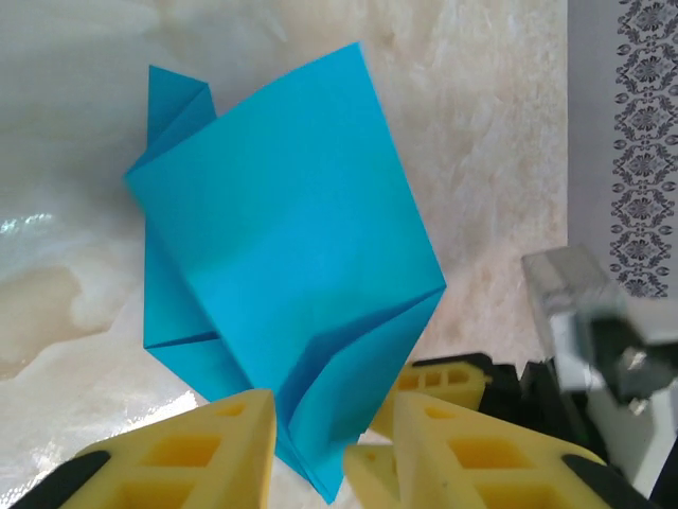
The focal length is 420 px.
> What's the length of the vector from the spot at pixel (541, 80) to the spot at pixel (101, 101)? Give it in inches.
17.3
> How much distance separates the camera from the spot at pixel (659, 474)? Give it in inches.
5.4
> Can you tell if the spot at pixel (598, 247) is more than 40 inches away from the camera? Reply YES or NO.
NO
